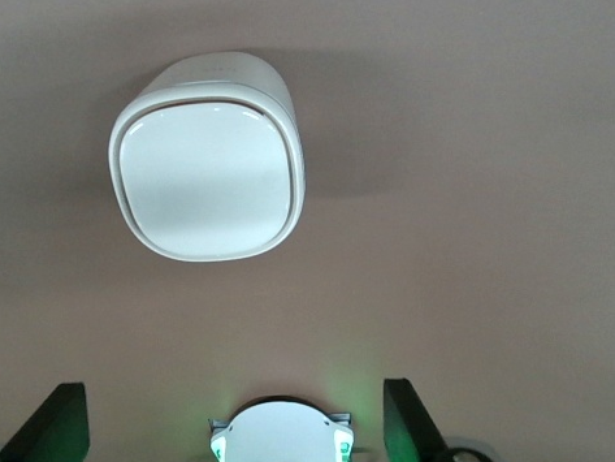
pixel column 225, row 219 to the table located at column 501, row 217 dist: 12.4 inches
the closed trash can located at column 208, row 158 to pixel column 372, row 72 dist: 7.6 inches
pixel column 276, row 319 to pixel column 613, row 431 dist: 19.8 inches
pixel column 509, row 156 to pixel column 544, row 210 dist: 3.1 inches
